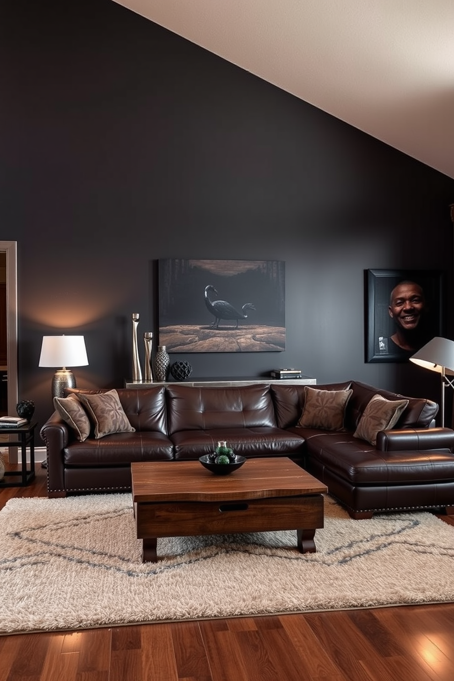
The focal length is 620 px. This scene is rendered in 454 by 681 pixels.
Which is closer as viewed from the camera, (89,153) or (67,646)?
(67,646)

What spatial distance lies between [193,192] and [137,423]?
2619 millimetres

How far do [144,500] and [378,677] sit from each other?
1.55 metres

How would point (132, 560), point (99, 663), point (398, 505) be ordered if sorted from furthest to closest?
point (398, 505) > point (132, 560) > point (99, 663)

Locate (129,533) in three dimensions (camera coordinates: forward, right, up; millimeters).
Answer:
(4027, -635, -1254)

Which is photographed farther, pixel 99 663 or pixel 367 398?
pixel 367 398

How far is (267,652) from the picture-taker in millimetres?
2602

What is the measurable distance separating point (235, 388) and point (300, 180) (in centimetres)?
254

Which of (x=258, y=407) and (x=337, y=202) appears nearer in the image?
(x=258, y=407)

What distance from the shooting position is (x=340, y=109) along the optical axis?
22.1 ft

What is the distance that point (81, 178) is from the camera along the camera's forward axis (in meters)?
6.44

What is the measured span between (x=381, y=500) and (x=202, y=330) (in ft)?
9.62

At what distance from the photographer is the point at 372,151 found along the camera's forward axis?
702 cm

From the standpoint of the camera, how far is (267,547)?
3.74 metres

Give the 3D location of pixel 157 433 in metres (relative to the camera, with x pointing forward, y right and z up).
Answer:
(5.46, -0.61, -0.82)

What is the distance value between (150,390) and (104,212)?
6.66ft

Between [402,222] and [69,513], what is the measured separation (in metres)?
4.86

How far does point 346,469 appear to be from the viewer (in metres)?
4.38

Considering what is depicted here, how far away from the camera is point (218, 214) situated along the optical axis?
672 centimetres

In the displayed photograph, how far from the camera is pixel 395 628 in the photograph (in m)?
2.81

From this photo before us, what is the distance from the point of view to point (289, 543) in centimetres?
383

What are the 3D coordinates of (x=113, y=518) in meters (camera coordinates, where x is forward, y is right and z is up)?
(4.34, -0.80, -1.25)

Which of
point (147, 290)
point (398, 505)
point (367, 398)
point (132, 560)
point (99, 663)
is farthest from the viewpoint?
point (147, 290)
